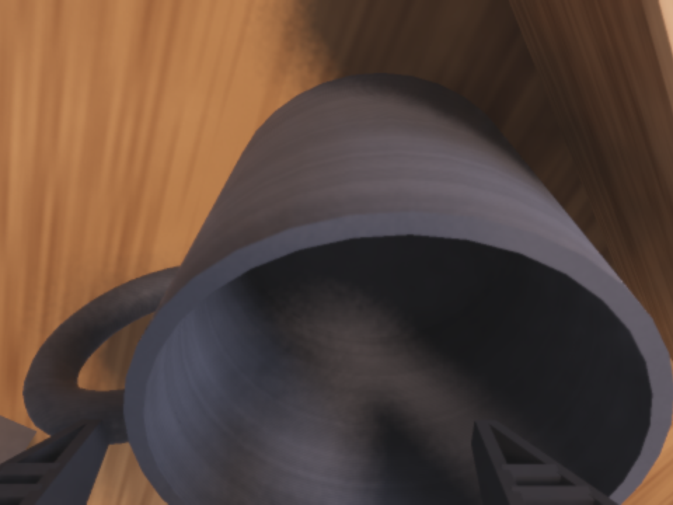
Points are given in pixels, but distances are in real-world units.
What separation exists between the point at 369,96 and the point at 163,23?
54 mm

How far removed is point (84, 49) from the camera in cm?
12.1

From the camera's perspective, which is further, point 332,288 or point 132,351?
point 132,351

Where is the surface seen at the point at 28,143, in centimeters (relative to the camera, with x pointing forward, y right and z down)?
(13.3, -8.1, -2.9)

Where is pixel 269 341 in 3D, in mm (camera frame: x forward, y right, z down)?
(138, -18, 25)

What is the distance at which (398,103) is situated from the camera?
9.8cm

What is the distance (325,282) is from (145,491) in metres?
0.135

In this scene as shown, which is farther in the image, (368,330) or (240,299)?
(368,330)

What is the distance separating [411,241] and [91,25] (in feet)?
0.314

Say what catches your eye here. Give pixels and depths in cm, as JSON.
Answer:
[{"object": "mug", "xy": [370, 320], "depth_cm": 15.6}]

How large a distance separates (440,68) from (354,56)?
2.1 centimetres

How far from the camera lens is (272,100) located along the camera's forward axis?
0.412 ft

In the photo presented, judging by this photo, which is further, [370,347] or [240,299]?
[370,347]

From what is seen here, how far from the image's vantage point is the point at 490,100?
124 millimetres

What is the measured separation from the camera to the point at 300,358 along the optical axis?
14.2 cm

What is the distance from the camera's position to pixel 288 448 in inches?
4.59

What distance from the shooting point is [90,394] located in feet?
0.311

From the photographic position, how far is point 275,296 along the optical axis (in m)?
0.152
